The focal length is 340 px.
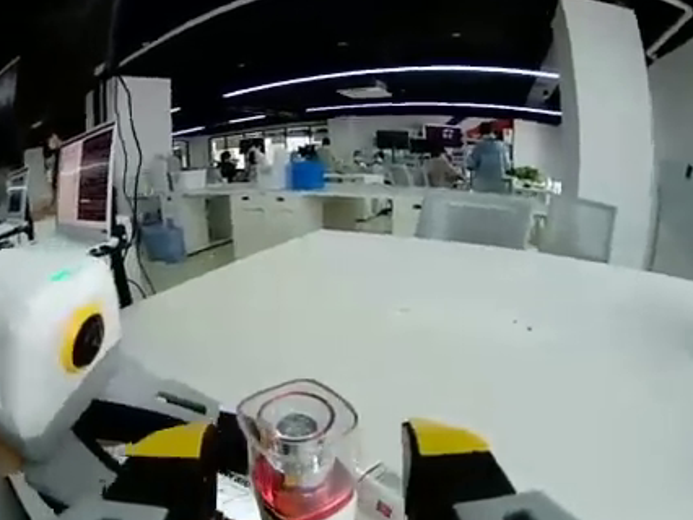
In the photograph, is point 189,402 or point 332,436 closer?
point 332,436

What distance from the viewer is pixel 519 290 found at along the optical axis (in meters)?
0.67

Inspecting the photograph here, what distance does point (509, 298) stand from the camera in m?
0.63

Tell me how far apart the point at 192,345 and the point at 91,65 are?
485 mm

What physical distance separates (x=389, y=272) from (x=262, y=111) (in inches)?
203.15

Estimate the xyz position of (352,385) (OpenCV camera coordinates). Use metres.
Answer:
(0.009, 0.147, 0.383)

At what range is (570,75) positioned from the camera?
191.2 centimetres

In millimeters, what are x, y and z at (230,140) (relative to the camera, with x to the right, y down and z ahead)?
(-1841, -1962, 5093)

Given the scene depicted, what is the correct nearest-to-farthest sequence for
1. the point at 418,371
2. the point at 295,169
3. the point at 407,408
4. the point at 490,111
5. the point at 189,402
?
the point at 189,402 < the point at 407,408 < the point at 418,371 < the point at 295,169 < the point at 490,111

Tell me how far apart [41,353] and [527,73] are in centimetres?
517.0

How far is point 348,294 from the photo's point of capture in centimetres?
65.5

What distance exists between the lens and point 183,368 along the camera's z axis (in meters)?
0.40

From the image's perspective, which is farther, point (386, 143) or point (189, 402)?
point (386, 143)

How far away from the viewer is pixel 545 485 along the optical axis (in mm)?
216

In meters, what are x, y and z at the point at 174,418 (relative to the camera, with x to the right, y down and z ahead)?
(-0.080, 0.075, 0.135)

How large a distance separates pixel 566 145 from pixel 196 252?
3912 mm

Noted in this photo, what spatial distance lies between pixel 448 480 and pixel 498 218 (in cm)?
123.7

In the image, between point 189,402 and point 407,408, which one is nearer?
point 189,402

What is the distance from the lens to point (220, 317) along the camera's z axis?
55.4 cm

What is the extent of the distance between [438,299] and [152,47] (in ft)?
14.38

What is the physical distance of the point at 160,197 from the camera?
348.5cm

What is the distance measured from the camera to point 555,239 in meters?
1.64

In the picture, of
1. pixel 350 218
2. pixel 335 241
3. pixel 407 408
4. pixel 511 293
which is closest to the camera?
pixel 407 408
